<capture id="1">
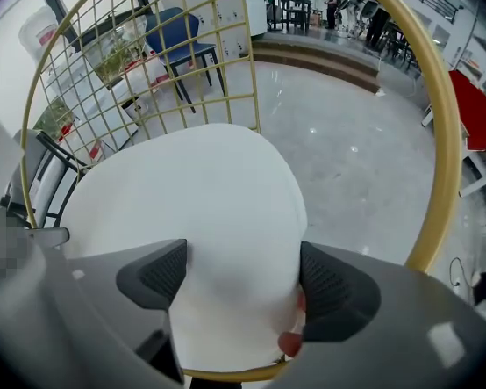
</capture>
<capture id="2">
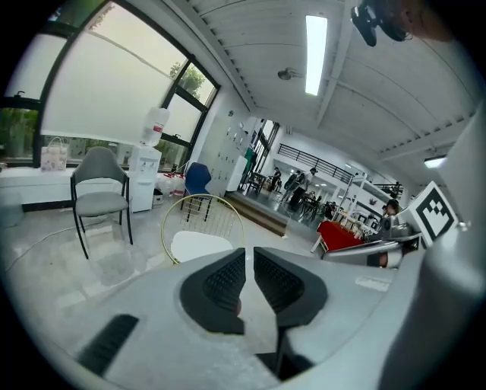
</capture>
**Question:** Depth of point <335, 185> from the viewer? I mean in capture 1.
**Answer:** Approx. 0.572 m

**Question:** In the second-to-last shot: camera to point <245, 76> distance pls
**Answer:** Approx. 1.057 m

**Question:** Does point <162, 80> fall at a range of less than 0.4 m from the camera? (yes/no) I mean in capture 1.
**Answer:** No

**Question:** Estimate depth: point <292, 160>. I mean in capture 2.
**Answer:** Approx. 5.778 m

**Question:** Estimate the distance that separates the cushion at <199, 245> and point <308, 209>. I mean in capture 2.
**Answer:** Approx. 4.639 m

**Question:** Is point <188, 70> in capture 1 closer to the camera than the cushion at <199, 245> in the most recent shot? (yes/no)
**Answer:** No

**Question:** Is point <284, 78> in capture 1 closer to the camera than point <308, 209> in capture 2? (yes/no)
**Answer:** Yes

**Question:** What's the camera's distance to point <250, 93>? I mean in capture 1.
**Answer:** Approx. 0.932 m

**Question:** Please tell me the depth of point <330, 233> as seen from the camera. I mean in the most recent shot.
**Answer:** Approx. 1.636 m

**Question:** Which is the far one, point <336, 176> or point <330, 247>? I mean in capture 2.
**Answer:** Point <336, 176>

